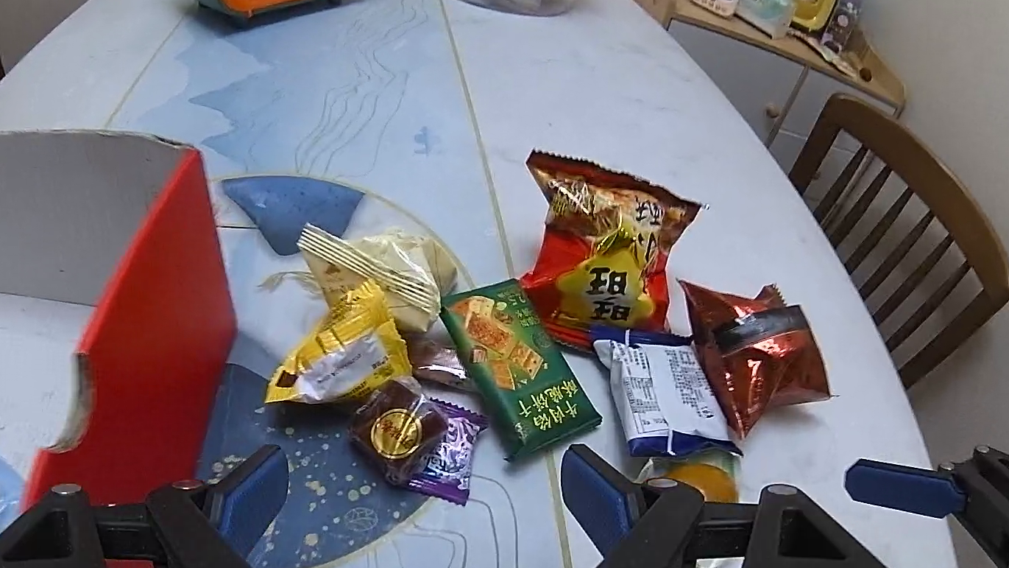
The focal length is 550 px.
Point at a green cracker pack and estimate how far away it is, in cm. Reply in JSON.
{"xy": [520, 370], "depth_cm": 23.7}
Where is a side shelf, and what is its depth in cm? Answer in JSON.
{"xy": [754, 37], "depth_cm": 64.0}
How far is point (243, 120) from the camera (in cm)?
36.6
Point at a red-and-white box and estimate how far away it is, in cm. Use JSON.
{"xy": [152, 311], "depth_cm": 15.9}
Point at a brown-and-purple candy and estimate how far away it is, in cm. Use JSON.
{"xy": [417, 436], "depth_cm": 20.7}
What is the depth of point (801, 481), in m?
0.239
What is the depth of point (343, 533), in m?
0.206
